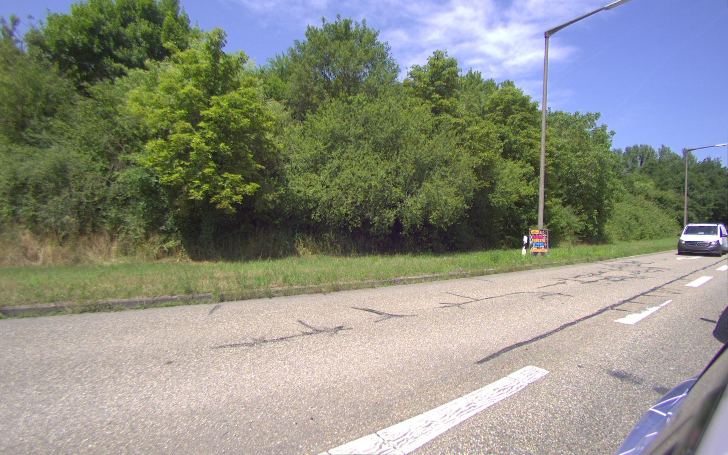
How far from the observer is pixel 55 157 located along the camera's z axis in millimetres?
11704

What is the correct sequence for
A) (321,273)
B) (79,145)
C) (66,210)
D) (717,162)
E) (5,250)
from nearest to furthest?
(321,273)
(5,250)
(66,210)
(79,145)
(717,162)

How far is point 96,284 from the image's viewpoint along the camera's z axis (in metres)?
7.18

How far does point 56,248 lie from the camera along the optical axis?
11.3 m

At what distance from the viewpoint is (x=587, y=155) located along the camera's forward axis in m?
29.2

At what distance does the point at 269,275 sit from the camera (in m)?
8.00

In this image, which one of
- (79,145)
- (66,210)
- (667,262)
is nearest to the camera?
(66,210)

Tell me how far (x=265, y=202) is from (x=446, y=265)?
7342 mm

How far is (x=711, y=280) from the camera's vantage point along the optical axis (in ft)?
35.1

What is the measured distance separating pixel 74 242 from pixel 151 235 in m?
2.13

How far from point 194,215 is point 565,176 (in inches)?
1189

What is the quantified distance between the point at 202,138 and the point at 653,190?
64.3 metres

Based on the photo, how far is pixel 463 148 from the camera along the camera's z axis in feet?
53.1

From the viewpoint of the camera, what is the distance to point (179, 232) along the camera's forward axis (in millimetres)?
13473

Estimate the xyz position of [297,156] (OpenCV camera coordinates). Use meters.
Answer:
(-2.37, -2.48, 14.56)

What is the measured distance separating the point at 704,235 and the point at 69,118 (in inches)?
1255

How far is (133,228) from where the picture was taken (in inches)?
488

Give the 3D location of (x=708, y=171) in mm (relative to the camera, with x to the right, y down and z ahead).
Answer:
(55142, -7894, 59388)

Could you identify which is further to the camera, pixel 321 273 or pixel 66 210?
pixel 66 210

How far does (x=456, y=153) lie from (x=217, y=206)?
9427 mm

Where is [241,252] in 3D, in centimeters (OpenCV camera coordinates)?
(-430, 102, 1380)

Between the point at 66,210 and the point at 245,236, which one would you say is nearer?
the point at 66,210

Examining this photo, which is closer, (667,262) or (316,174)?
(316,174)
